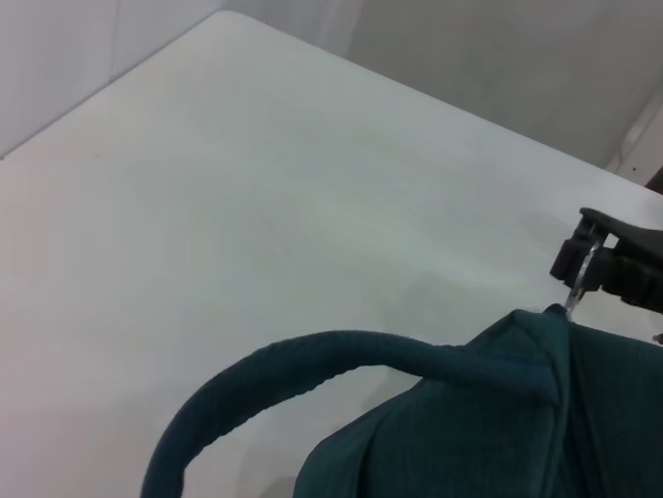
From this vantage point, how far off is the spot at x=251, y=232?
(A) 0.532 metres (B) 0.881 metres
A
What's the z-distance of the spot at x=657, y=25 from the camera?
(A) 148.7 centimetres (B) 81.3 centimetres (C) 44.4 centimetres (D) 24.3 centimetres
A
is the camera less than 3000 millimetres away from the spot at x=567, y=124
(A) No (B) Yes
B
